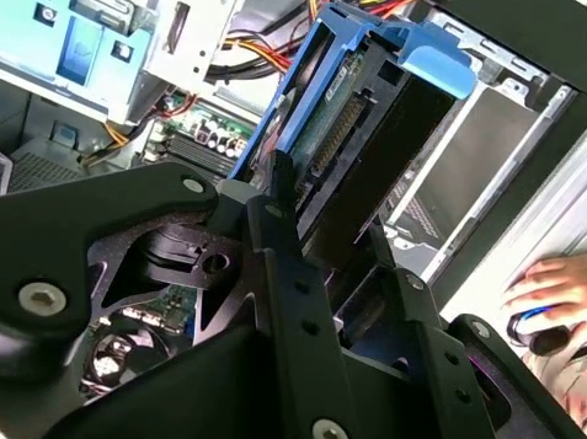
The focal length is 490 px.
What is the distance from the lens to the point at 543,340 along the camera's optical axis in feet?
1.746

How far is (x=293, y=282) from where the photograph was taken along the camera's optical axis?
3.63 inches

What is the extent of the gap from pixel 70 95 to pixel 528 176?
0.925 ft

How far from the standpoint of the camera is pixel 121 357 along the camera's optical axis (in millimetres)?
446

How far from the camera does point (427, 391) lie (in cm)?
8.5

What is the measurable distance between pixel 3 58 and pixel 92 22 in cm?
6.0

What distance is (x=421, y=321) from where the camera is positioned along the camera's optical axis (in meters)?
0.103

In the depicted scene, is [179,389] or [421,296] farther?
[421,296]

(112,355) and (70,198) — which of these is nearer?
(70,198)

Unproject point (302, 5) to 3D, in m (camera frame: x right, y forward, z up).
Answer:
(0.007, 0.412, 0.179)

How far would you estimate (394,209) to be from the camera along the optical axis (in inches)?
13.24

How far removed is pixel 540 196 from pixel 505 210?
0.747ft

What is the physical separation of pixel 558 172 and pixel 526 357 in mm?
256

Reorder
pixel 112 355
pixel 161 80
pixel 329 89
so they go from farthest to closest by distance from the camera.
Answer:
pixel 112 355 → pixel 161 80 → pixel 329 89

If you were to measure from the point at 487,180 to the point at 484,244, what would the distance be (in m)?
0.043

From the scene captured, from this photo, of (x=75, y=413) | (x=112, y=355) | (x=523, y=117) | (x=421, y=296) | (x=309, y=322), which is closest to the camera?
(x=75, y=413)

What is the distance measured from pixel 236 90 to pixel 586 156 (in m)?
0.351

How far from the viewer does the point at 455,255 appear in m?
0.334

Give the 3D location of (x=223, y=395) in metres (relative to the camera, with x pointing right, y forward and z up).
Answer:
(-0.010, 0.071, -0.026)

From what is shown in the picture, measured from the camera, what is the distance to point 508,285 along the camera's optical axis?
56.0 centimetres

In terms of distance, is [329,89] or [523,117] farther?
[523,117]

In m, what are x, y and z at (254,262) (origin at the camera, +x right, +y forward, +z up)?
(-0.008, 0.098, -0.009)

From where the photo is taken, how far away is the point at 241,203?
0.120m
